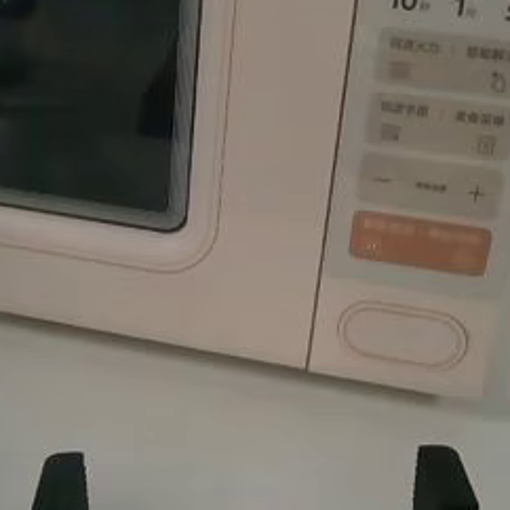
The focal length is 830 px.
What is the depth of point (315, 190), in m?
0.36
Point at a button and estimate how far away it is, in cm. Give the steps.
Location: (378, 331)
Endpoints: (343, 328), (466, 343)
Apparent span = sqrt((466 - 343)**2 + (343 - 328)**2) = 124 px
True span ~ 5.5 cm
Depth = focal length * true span / apparent span = 830 * 5.5 / 124 = 36.8 cm
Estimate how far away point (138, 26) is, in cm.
35.6
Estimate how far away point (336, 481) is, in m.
0.34
